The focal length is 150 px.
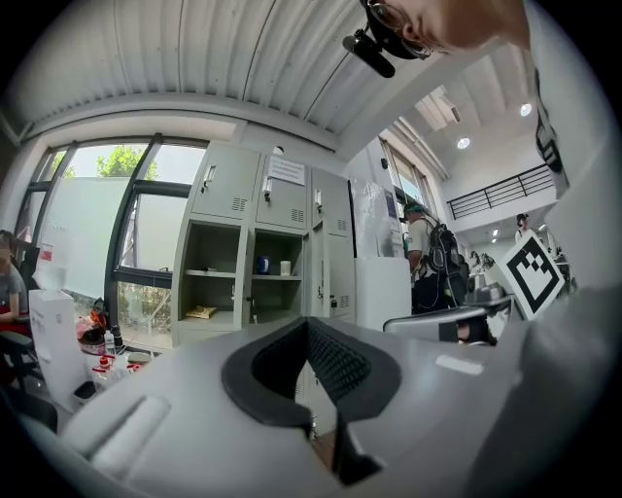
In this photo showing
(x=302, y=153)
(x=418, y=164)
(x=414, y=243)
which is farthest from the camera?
(x=418, y=164)

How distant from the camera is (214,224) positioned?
0.57m

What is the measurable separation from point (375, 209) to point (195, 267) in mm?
1309

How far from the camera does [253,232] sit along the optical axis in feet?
2.07

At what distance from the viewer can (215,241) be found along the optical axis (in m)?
0.79

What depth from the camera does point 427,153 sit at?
4105 millimetres

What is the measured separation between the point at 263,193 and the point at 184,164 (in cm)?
138.6

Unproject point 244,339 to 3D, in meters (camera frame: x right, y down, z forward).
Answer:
(-0.036, 0.052, 0.069)

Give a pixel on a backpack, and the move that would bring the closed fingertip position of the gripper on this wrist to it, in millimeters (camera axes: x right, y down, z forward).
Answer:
(432,262), offset (1106, 85, 983)

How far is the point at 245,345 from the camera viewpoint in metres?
0.06

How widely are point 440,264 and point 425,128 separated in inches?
206.23

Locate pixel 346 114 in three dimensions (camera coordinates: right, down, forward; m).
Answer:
(0.441, -1.591, 1.373)

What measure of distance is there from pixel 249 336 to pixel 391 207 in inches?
96.69

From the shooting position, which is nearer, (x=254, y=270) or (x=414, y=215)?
(x=254, y=270)

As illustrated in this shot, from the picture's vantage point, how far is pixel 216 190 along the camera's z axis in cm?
58.4

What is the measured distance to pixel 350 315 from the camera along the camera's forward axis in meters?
0.78

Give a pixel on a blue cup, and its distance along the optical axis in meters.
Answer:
[262,265], 0.678 meters

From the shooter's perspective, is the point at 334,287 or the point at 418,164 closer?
the point at 334,287

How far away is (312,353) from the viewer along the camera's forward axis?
0.09 meters
